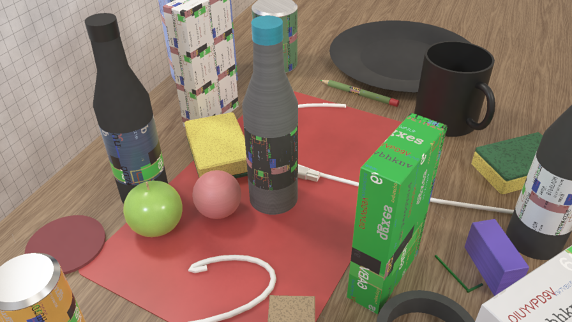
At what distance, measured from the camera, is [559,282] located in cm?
33.2

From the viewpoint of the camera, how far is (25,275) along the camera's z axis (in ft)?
1.260

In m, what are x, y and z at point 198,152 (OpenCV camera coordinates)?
(-0.113, -0.011, 0.658)

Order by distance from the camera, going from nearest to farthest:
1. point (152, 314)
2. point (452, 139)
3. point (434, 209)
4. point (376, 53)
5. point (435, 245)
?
point (152, 314), point (435, 245), point (434, 209), point (452, 139), point (376, 53)

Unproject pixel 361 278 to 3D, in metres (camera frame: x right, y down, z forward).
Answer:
(0.073, 0.113, 0.491)

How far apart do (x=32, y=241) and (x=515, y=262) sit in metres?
0.519

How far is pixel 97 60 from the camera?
512 millimetres

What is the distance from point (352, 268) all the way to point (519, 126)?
40.7 centimetres

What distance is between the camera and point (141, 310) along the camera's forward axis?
1.690 feet

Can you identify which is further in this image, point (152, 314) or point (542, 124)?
point (542, 124)

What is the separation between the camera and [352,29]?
0.964 m

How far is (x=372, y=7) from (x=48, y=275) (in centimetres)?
87.9

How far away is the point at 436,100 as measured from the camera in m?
0.701

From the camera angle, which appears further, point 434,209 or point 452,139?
point 452,139

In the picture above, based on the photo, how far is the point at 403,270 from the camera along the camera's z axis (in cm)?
53.2

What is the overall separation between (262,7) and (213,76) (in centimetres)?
17.1

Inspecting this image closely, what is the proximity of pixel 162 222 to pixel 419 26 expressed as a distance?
0.655 metres

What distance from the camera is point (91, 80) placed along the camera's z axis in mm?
1007

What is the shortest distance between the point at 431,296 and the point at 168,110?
483mm

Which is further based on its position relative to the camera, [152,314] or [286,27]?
[286,27]

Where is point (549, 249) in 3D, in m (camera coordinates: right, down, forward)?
(0.282, 0.094, 0.546)

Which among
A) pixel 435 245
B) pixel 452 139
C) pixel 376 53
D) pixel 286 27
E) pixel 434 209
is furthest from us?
pixel 376 53

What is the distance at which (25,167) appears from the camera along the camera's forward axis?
904mm
